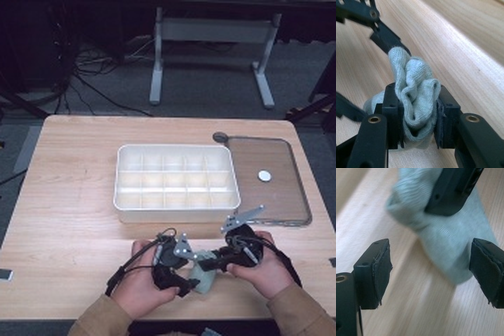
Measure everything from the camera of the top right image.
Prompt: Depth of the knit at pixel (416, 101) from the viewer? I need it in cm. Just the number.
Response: 7.8

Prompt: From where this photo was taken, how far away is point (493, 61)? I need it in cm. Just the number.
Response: 13.6

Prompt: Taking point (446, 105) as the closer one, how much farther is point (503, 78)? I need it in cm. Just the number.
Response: 5.7

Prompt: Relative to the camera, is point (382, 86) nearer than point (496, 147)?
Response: no

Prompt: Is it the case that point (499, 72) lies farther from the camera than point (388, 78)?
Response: no

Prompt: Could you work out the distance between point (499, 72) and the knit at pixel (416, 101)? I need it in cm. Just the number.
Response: 8.7

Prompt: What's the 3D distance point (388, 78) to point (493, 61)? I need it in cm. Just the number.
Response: 9.7

